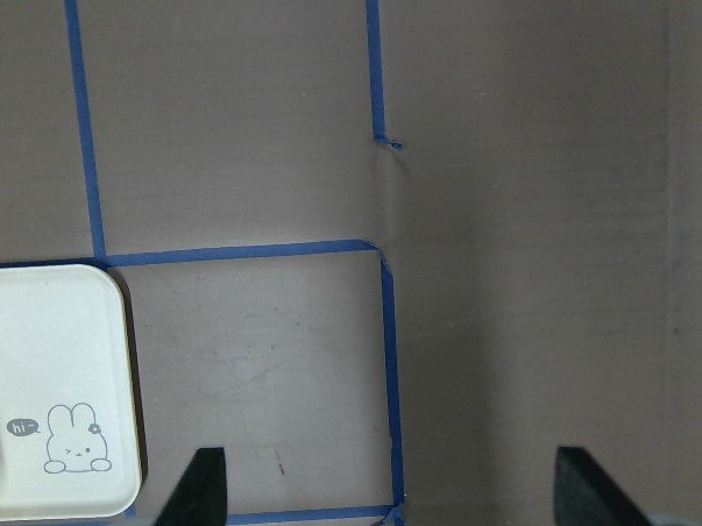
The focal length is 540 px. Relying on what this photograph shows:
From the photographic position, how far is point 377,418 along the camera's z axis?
47.2 centimetres

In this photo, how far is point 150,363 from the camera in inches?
18.37

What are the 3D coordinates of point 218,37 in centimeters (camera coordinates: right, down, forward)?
(-10.7, -18.1, 43.5)

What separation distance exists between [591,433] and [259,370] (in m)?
0.30

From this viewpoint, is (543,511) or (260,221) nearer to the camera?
(260,221)

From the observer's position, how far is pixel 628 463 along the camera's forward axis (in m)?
0.48

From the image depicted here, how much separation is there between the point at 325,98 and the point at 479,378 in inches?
10.66

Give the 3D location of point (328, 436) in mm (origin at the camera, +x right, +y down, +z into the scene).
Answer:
(-19, 153, 474)

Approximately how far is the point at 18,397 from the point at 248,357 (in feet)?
0.67

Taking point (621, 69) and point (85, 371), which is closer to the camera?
point (621, 69)

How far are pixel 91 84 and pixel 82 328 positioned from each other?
0.20 m

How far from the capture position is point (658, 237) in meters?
0.45

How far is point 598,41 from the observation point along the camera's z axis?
43.5 cm

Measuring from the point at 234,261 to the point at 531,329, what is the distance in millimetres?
260

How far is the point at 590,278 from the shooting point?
45.8 centimetres

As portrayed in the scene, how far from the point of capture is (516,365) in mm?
466

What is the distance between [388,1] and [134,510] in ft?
1.60

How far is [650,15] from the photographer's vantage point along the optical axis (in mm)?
433

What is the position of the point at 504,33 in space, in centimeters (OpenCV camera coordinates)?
(12.4, -18.5, 43.4)

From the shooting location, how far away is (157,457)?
476 millimetres
